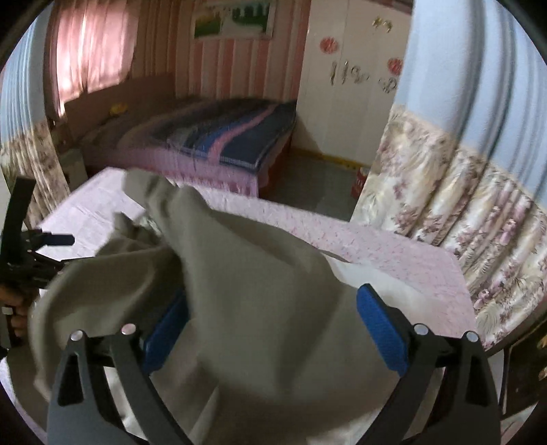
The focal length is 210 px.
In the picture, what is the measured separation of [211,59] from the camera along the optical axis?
2323 mm

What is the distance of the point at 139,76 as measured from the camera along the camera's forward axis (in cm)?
196.5

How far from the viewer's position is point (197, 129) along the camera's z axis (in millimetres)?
1359

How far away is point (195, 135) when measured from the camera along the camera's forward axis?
126.7cm

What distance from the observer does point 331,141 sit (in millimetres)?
2257

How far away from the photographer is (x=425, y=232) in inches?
14.52

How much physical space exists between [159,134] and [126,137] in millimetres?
407

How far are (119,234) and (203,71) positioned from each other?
334.9cm

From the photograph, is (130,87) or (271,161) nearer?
(271,161)

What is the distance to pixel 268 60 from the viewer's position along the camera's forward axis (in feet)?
7.348

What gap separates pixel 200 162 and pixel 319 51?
5.821 ft

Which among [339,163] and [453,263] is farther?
[339,163]

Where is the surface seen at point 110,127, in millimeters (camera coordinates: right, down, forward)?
(-1740, -1041, 1548)

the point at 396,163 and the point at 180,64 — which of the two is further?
the point at 180,64

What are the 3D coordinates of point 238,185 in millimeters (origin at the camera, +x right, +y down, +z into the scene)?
(-219, -243, 1261)

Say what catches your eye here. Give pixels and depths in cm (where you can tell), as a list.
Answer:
- flowered curtain [462,205]
- white wardrobe [342,86]: 182.0 cm
- garment [256,291]
- striped blanket [222,137]: 125.4 cm

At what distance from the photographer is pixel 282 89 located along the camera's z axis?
2.492 meters

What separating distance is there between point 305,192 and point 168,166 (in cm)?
114.1
